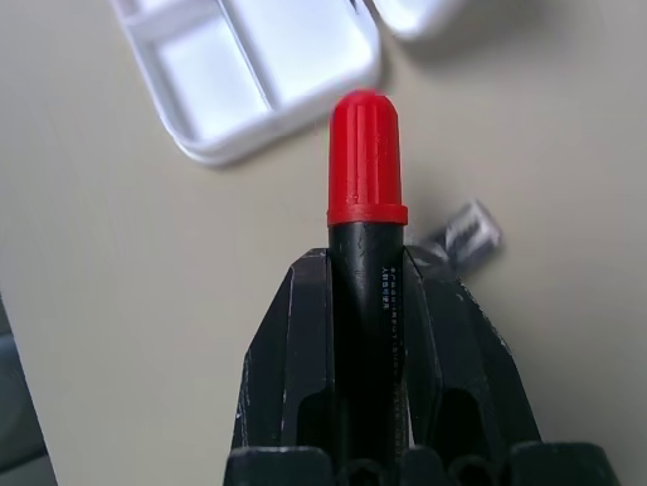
- the red marker seen at (369, 161) observed depth (centimeters): 11.7
- pixel (238, 115) depth estimate (centimeters): 19.1
- range delta pixel (19, 68) minus pixel (365, 339) (centimeters): 9.6
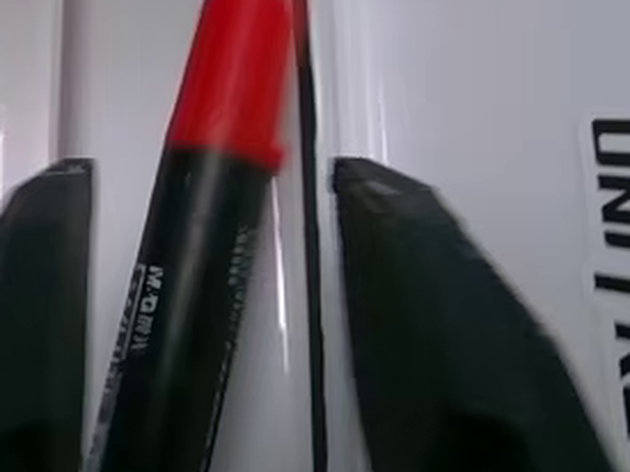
- the red marker seen at (225, 83) observed depth (centimeters): 15.1
- pixel (269, 404) depth estimate (centimeters): 16.1
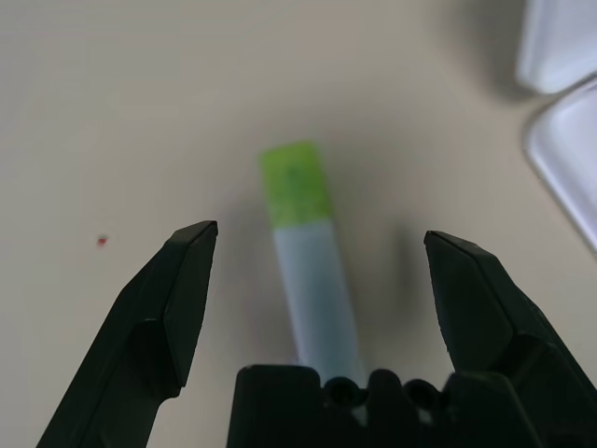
- pixel (513, 117) observed depth (centimeters): 15.4
- the stick seen at (313, 272) depth estimate (centimeters): 14.9
